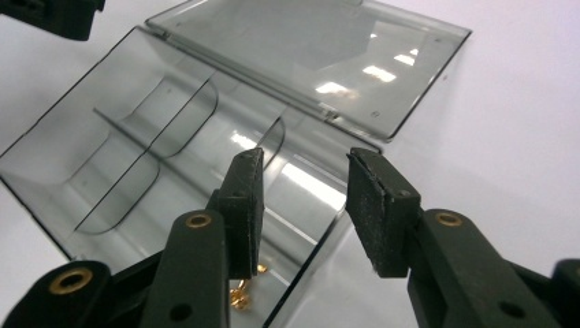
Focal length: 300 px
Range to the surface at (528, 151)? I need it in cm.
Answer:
about 16.2 cm
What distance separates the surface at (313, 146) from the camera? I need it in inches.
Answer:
about 7.3 in
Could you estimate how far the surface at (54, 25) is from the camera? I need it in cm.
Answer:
about 14.8 cm
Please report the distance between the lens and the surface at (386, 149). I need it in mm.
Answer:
about 179 mm
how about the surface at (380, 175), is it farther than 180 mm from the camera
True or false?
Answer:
false
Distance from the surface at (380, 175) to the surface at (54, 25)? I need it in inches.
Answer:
about 6.8 in
